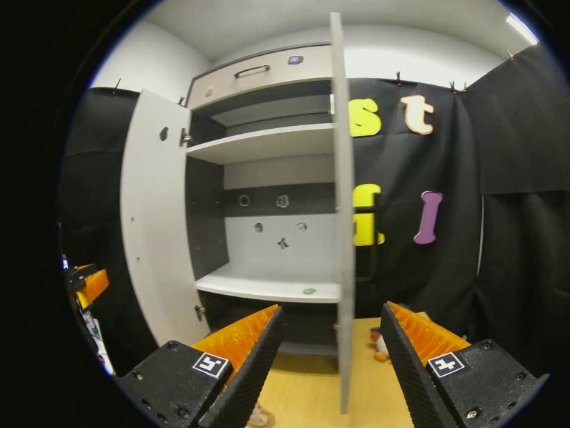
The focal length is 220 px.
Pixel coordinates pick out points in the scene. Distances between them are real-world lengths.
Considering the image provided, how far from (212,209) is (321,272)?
467mm

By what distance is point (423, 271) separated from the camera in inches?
36.37

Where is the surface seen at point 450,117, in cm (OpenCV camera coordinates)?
(85.6, -65.5, 79.3)

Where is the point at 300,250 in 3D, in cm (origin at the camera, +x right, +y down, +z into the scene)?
(5.3, 14.7, 77.6)

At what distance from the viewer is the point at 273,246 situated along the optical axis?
0.80 metres

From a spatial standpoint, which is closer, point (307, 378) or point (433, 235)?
point (307, 378)

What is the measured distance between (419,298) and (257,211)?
1000 millimetres

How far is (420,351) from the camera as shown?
0.07 m

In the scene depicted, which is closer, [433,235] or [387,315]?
[387,315]

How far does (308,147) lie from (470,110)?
1.06 m

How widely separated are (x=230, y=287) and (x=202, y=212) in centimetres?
30.1

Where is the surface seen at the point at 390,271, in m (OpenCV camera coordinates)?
(0.529, 0.328, 0.967)

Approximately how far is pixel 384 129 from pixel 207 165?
0.82 metres

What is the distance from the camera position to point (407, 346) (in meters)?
0.07

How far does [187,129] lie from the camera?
0.58 meters

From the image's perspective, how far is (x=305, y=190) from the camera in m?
0.75

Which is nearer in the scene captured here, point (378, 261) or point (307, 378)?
point (307, 378)

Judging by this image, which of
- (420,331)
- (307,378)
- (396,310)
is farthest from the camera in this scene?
(307,378)

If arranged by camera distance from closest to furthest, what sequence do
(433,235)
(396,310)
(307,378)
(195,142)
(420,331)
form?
1. (420,331)
2. (396,310)
3. (307,378)
4. (195,142)
5. (433,235)

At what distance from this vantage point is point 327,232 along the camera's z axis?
74.3 cm

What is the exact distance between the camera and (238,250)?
0.84m

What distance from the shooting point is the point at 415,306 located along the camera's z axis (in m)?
0.94

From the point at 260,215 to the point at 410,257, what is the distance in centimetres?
76.3
